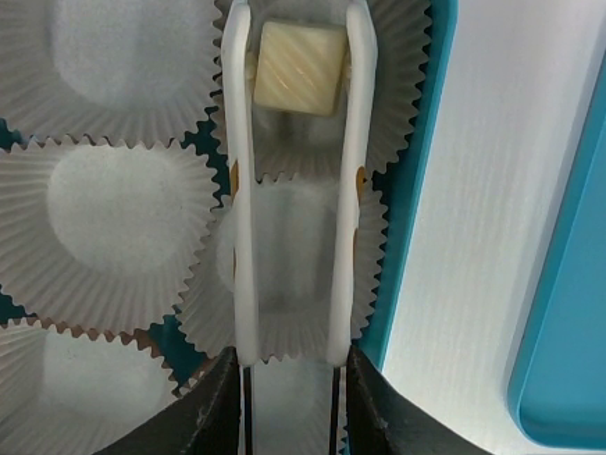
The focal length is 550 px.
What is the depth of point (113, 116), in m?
0.16
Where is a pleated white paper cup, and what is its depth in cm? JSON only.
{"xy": [95, 228], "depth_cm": 17.2}
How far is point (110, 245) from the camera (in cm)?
17.3
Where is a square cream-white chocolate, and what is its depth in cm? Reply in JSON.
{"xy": [300, 61], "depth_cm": 14.0}
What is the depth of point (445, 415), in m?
0.24
